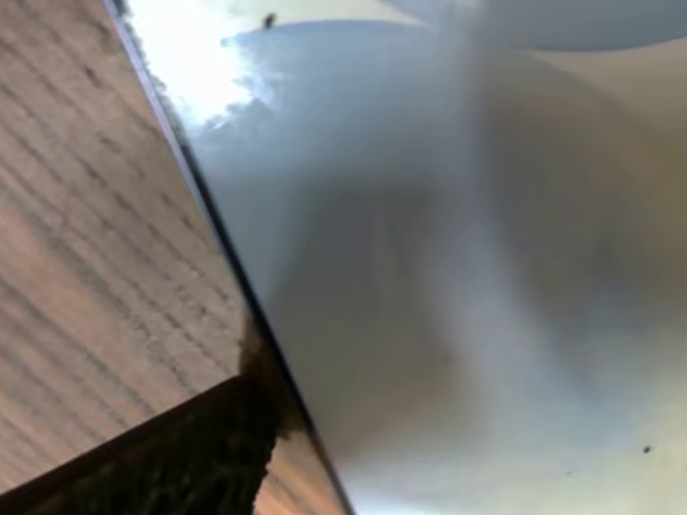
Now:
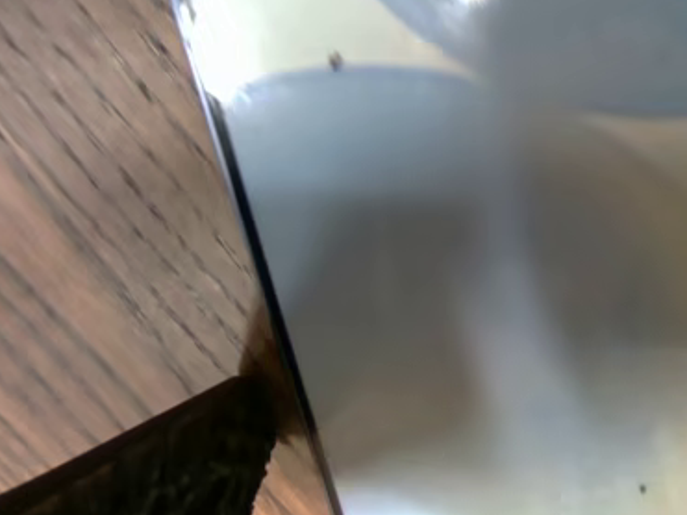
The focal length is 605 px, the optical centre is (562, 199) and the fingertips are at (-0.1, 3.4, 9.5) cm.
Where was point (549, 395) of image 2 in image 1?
[534, 369]
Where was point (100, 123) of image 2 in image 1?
[53, 113]
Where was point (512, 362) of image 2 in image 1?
[492, 336]
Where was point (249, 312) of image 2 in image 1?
[231, 297]
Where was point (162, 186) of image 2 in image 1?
[124, 174]
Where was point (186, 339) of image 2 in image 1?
[172, 330]
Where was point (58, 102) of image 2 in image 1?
[8, 96]
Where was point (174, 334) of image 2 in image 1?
[161, 326]
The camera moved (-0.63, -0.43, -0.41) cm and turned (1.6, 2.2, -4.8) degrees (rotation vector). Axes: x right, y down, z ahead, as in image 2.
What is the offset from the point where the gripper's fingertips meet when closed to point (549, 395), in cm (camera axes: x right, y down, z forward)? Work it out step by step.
Match in image 1: (534, 369)
Lens distortion: small
Without the rotation = (534, 369) rotated by (-1.6, -2.2, 4.8) degrees = (495, 384)
Shift in x = 495 - 549 = -54 px
Pixels from centre = 495 - 562 = -67 px
Depth = (focal length × move right - pixels from centre × move ahead) / shift = (605 × (-0.63) - (-67) × (-0.41)) / (-54) = (-381.15 - 27.47) / (-54) = -408.62 / (-54) = 7.6 cm
Right of the camera = (x - centre x) × depth / focal length = (549 - 562) × 7.6 / 605 = -0.2 cm
Down from the camera = (y - centre y) × depth / focal length = (395 - 199) × 7.6 / 605 = 2.5 cm
From the fingertips = (right, down, depth) - fingertips = (-0.2, 2.5, 7.6) - (-0.1, 3.4, 9.5) = (-0.1, -0.9, -1.9) cm
Between the fingers? maybe
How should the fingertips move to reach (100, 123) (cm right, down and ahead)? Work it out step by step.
Match in image 1: (53, 113)
Lens distortion: small
Without the rotation = (53, 113) rotated by (-1.6, -2.2, 4.8) degrees = (23, 83)
Shift in x = 23 - 100 = -77 px
Pixels from centre = 23 - 562 = -539 px
Depth = (focal length × move right - pixels from centre × move ahead) / shift = (605 × (-0.63) - (-539) × (-0.41)) / (-77) = (-381.15 - 220.99) / (-77) = -602.14 / (-77) = 7.8 cm
Right of the camera = (x - centre x) × depth / focal length = (100 - 562) × 7.8 / 605 = -6.0 cm
Down from the camera = (y - centre y) × depth / focal length = (123 - 199) × 7.8 / 605 = -1.0 cm
From the fingertips = (right, down, depth) - fingertips = (-6.0, -1.0, 7.8) - (-0.1, 3.4, 9.5) = (-5.9, -4.4, -1.7) cm
Between the fingers? no
